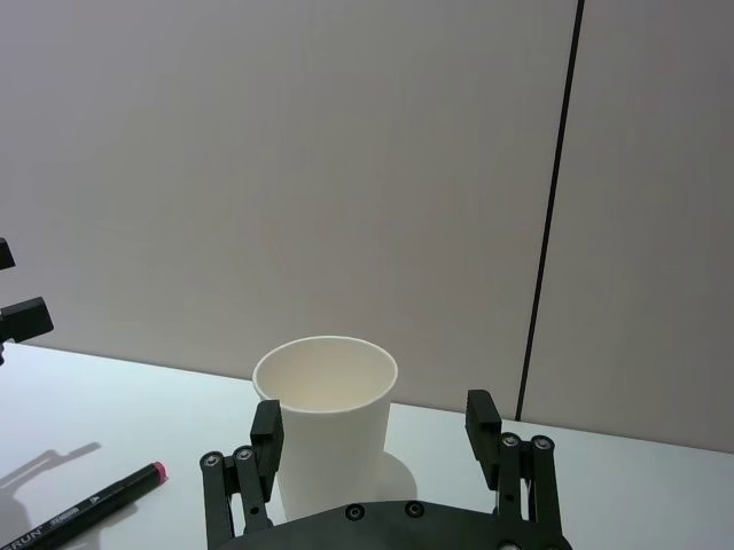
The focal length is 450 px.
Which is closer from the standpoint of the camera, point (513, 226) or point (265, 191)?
point (513, 226)

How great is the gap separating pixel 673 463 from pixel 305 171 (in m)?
0.377

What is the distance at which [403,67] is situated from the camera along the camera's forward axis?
32.5 centimetres

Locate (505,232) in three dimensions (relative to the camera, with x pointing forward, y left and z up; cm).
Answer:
(35.2, -11.0, 3.4)

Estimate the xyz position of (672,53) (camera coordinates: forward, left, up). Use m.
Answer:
(0.283, -0.195, 0.141)

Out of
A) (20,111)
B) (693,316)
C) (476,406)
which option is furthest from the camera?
(20,111)

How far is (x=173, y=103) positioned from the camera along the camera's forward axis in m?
0.379

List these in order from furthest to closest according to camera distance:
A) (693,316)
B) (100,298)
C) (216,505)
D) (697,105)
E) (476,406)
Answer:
(100,298) > (693,316) > (697,105) > (476,406) > (216,505)

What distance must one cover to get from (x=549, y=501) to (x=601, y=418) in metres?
0.322

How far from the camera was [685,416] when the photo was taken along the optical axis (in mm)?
372

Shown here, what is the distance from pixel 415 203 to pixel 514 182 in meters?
0.076

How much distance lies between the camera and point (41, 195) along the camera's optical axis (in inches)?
17.67

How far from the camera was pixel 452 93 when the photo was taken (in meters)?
0.324

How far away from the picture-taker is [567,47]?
296 mm

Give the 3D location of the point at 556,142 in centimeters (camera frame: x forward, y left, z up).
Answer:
(31.9, -13.7, 9.5)

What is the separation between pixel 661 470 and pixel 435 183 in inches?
11.23

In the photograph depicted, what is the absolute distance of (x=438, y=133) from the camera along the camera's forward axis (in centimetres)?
33.6

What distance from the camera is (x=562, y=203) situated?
1.093 ft

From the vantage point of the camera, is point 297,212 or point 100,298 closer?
point 297,212

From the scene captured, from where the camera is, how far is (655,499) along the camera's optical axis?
1.074 ft

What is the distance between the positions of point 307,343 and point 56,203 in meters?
0.322

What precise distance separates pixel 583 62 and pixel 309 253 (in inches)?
9.91

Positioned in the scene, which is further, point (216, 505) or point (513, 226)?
point (513, 226)
